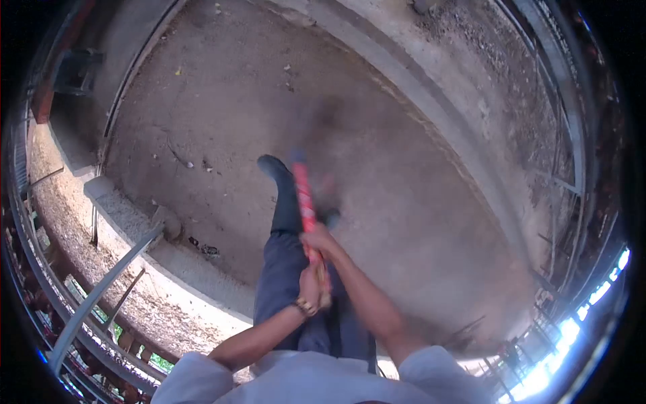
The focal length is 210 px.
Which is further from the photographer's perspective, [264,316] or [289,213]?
[289,213]

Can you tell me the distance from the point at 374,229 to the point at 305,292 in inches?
32.69

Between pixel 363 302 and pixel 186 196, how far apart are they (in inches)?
41.78

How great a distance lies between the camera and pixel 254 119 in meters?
0.935

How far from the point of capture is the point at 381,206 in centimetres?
112.0

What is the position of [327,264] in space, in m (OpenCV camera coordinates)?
(0.026, 0.167, 0.488)

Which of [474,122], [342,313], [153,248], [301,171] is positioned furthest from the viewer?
[474,122]

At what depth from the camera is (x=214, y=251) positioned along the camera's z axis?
1160 mm

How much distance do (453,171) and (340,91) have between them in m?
0.808

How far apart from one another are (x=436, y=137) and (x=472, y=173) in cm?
38.4

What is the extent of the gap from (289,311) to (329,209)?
2.573 ft

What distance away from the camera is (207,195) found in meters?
1.025

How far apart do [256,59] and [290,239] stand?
33.46 inches

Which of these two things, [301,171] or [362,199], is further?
[362,199]

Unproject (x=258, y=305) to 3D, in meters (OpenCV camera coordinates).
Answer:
(-0.161, 0.302, 0.496)

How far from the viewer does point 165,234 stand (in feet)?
3.290

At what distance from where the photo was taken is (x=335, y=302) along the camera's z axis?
18.21 inches

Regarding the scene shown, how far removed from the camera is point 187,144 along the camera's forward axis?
3.038 ft

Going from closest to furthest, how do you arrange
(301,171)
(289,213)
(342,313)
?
(342,313) → (301,171) → (289,213)

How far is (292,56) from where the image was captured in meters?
0.831

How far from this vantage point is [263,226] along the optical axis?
1.102 metres

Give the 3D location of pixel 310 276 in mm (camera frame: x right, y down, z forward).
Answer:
(-15, 179, 434)

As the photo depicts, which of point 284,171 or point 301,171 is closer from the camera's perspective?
point 301,171
